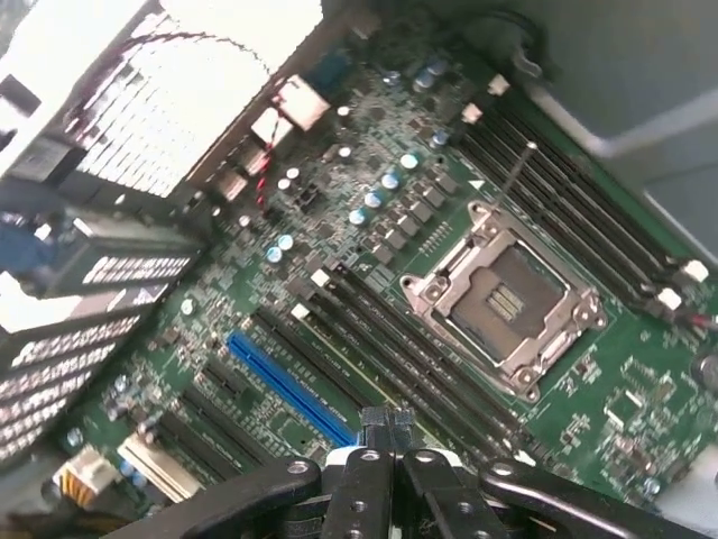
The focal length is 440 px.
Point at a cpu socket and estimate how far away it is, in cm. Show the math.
Pixel: (502, 300)
Edge pixels: (449, 251), (561, 355)
Size in the image = √((561 - 449)² + (355 - 251)²) = 153 px
Actual size ≈ 8.5 cm
Depth = focal length · actual size / size in the image = 440 · 8.5 / 153 = 24.4 cm
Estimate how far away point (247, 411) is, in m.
0.252
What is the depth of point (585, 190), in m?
0.242
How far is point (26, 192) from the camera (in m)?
0.120
